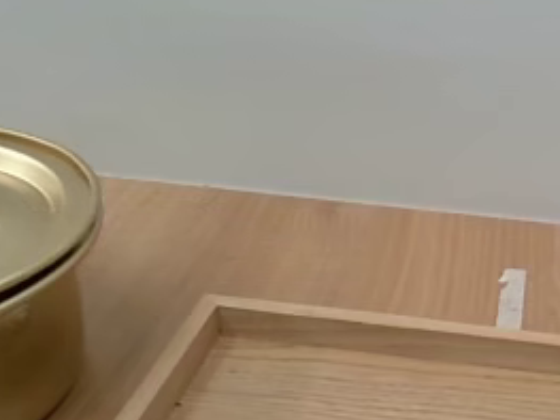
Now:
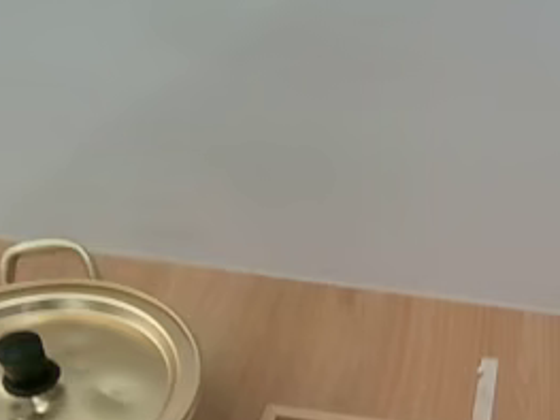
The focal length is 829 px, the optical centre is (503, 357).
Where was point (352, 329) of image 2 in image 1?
[332, 239]
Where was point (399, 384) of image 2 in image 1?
[393, 294]
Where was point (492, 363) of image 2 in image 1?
[519, 274]
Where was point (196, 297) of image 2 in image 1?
[130, 208]
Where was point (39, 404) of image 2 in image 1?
out of view
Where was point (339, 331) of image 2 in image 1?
[315, 241]
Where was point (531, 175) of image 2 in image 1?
out of view
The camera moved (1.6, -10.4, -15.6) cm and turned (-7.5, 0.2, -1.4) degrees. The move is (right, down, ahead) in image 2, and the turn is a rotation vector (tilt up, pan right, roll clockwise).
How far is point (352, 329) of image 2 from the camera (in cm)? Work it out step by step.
In image 1: (332, 239)
Lens distortion: small
Without the rotation = (332, 239) rotated by (7.5, -0.2, 1.4) degrees = (328, 121)
Parallax in y = 121 - 329 = -208 px
Pixels from centre = 121 - 357 = -236 px
Depth = (focal length × move down - pixels from centre × move ahead) / parallax = (829 × (-10.4) - (-236) × (-15.6)) / (-208) = (-8621.6 - 3681.6) / (-208) = -12303.2 / (-208) = 59.2 cm
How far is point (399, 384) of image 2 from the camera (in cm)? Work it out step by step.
In image 1: (393, 294)
Lens distortion: small
Without the rotation = (393, 294) rotated by (7.5, -0.2, 1.4) degrees = (391, 180)
Parallax in y = 180 - 384 = -204 px
Pixels from centre = 180 - 357 = -177 px
Depth = (focal length × move down - pixels from centre × move ahead) / parallax = (829 × (-10.4) - (-177) × (-15.6)) / (-204) = (-8621.6 - 2761.2) / (-204) = -11382.8 / (-204) = 55.8 cm
